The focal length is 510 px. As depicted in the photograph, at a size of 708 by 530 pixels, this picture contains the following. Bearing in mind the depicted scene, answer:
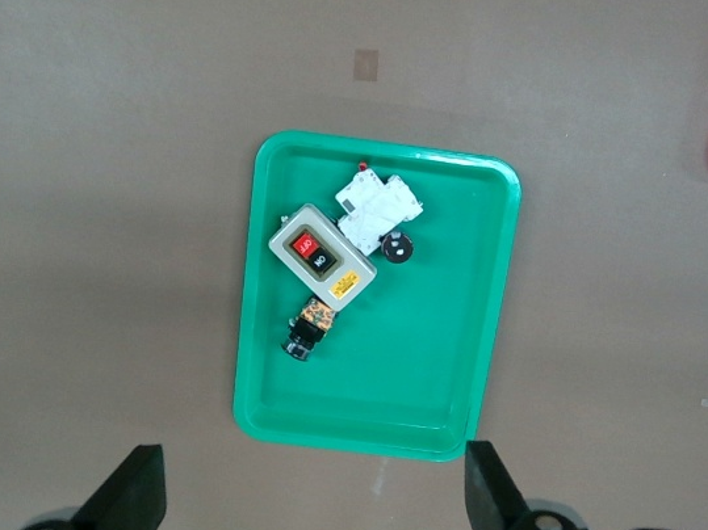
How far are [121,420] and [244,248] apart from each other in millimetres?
253

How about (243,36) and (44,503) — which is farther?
(44,503)

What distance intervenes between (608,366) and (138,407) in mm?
534

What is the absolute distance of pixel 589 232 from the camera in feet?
1.76

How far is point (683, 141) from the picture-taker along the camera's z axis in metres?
0.52

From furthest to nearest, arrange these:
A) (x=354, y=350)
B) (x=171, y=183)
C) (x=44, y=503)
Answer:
(x=44, y=503) → (x=354, y=350) → (x=171, y=183)

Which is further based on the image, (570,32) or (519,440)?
(519,440)

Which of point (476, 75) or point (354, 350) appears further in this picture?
point (354, 350)

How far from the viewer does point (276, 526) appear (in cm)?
61.3

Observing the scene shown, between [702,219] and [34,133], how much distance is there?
701mm

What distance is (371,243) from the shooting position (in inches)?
19.83

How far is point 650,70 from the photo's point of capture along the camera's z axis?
0.50 meters

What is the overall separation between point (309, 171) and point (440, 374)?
265 mm

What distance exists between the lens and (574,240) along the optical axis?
0.54 m

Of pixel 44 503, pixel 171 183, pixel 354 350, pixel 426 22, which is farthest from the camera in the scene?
pixel 44 503

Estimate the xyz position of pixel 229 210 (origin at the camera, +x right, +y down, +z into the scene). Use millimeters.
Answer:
(-131, -57, 531)

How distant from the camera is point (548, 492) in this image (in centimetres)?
60.3

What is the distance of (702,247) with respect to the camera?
541mm

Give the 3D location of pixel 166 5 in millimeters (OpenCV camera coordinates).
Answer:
(-183, -253, 489)

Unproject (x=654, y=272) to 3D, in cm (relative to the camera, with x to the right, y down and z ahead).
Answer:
(32.3, 0.8, 54.6)

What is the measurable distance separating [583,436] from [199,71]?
0.58 m

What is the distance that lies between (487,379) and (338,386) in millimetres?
168

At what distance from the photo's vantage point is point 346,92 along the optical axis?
506 millimetres
